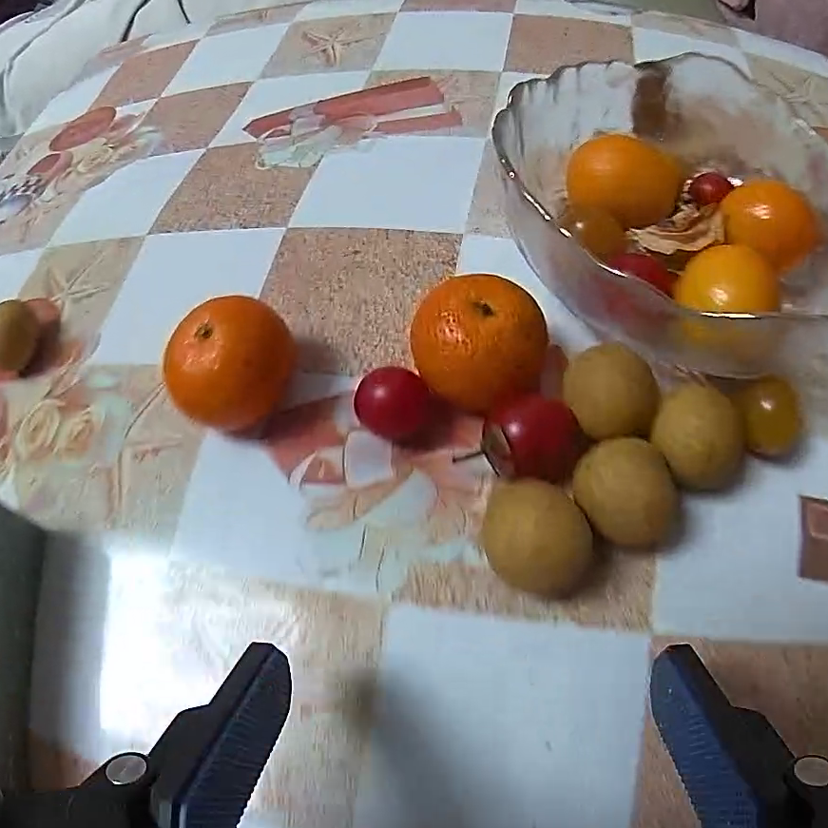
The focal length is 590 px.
Operator: How about the tan fruit at <538, 543>, does it exceed 5 centimeters across?
1: Yes
2: No
Robot: 2
Operator: Need depth of the tan fruit at <538, 543> from the camera.
1: 20 centimeters
2: 32 centimeters
3: 13 centimeters
Robot: 3
